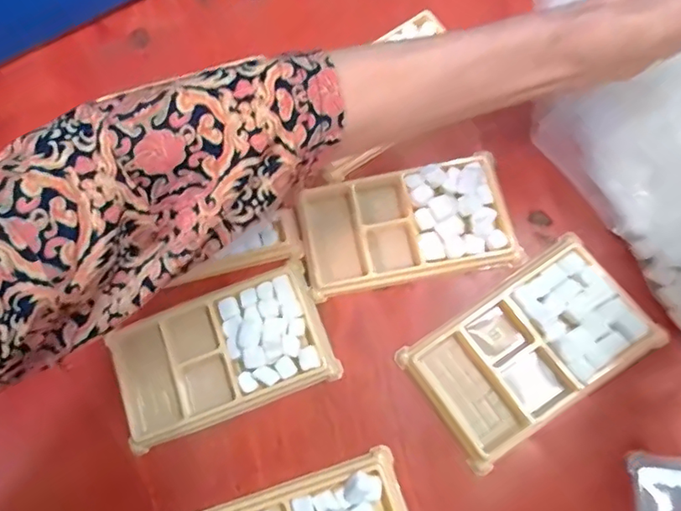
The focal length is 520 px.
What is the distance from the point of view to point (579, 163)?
1.100 ft

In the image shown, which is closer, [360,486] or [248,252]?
[360,486]

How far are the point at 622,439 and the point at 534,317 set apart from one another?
0.265 feet

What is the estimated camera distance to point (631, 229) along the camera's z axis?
0.339 m

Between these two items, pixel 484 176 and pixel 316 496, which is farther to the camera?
pixel 484 176

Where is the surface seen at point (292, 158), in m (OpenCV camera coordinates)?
(-0.022, -0.043, 0.228)

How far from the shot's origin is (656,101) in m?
0.344

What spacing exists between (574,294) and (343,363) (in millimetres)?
147

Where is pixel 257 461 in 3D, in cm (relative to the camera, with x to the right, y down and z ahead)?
(-5.1, 12.4, 32.3)

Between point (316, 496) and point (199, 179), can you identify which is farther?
point (316, 496)

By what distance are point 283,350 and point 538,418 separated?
0.151 m

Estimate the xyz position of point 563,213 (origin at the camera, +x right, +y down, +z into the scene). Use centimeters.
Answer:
(14.7, -2.9, 36.5)

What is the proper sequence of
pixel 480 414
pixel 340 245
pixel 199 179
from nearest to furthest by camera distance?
pixel 199 179, pixel 480 414, pixel 340 245

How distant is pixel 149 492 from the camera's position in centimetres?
31.8

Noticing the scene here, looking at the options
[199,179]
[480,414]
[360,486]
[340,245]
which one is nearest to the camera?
[199,179]

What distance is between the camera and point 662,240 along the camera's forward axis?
33.7 cm

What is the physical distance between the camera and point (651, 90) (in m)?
0.344

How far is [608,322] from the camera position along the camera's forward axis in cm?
33.2

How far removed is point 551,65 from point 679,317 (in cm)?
18.9

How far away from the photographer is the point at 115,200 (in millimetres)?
198

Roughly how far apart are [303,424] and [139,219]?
0.573 ft

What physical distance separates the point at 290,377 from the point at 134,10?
1.083 feet

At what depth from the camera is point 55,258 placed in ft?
0.621
